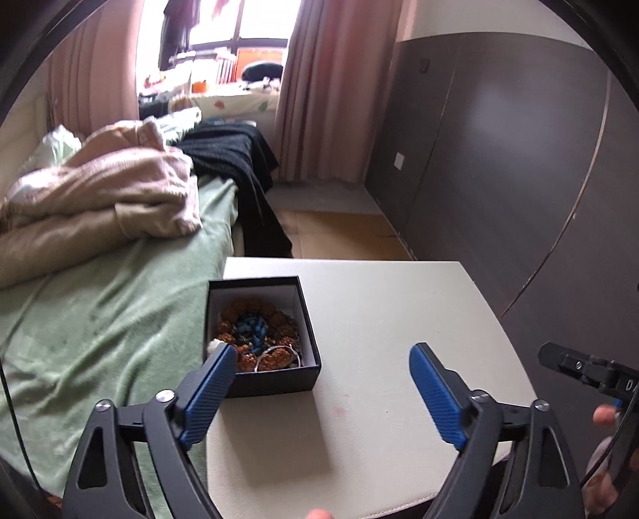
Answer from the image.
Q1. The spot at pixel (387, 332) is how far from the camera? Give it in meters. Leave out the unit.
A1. 0.306

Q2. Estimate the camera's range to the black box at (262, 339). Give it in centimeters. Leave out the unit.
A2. 23.9

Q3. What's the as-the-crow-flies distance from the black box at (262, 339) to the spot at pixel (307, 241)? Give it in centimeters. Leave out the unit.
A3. 95.5

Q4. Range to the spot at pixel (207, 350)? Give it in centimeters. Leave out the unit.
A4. 19.9

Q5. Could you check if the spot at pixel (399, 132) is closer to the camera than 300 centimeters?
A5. Yes.

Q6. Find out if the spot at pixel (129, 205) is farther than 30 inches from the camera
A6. No.

